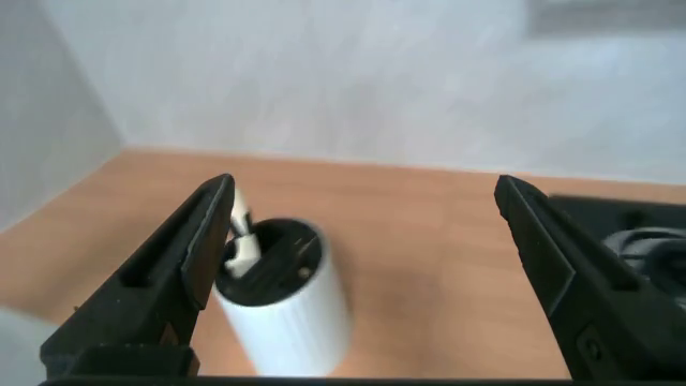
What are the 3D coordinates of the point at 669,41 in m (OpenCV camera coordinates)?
(0.510, -0.236, 0.540)

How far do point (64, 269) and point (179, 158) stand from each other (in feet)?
1.350

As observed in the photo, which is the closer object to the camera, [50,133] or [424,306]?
[424,306]

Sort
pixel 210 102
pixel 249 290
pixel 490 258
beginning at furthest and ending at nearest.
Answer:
pixel 210 102 > pixel 490 258 > pixel 249 290

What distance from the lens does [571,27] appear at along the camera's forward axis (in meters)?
0.564

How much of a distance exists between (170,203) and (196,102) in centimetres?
27.0

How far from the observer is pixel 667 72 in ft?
1.849

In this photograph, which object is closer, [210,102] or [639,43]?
[639,43]

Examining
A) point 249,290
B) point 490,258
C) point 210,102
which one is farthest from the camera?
point 210,102

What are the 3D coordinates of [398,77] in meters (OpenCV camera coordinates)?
(0.114, -0.232, 0.704)

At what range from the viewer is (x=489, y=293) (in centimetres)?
54.7

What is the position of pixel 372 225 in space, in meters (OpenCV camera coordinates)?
(0.064, 0.067, 0.719)

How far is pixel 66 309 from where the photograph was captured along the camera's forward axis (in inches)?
26.45

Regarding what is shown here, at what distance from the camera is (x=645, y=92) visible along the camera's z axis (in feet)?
1.931

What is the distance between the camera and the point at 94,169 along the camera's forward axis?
1.093 m

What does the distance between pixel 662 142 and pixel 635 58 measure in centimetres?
17.6

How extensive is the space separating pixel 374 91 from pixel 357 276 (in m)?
0.382

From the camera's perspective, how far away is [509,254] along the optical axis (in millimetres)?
600

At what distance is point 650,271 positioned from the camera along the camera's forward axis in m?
0.507

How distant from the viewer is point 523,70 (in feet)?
2.048

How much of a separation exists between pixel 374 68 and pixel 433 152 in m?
0.227

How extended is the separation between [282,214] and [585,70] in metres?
0.644
